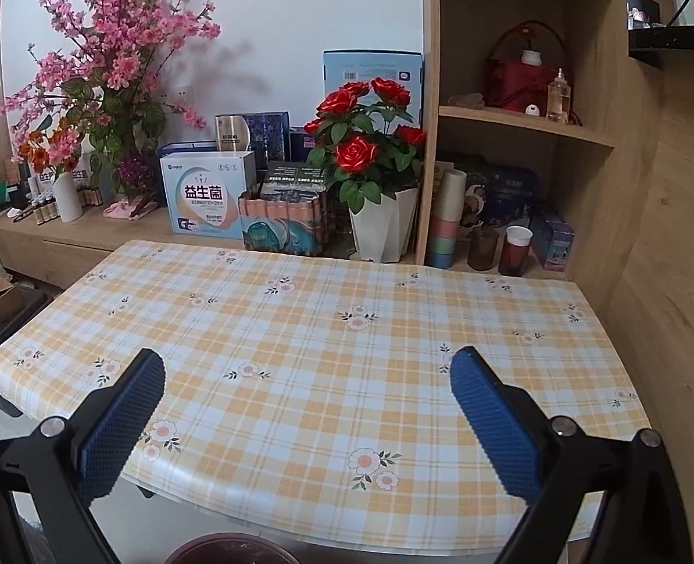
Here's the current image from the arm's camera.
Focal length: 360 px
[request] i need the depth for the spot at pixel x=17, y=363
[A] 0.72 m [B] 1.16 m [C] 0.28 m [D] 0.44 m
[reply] [D]
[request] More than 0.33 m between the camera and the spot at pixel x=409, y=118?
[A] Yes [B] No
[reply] [A]
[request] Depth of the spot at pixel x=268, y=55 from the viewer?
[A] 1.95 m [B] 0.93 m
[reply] [B]
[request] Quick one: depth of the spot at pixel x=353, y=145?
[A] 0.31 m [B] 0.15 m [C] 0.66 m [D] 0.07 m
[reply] [C]
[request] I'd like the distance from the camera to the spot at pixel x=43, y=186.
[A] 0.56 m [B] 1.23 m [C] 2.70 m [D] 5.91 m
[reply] [B]
